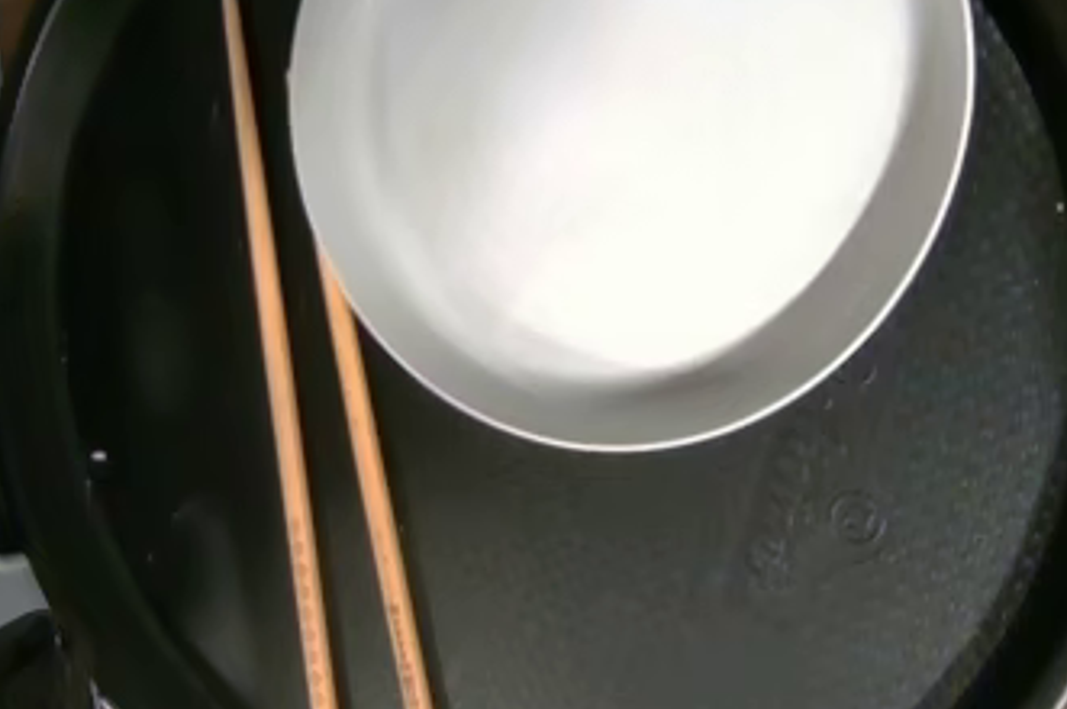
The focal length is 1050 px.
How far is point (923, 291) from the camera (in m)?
0.268
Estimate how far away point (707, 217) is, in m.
0.287
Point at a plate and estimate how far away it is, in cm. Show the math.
Pixel: (639, 69)
Edges: (288, 83), (971, 83)
Span in the image = 971 - 288 = 683 px
Physical span ≈ 18.7 cm
Depth = focal length × physical span / span in the image = 1050 × 18.7 / 683 = 28.7 cm
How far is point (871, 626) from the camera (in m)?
0.279
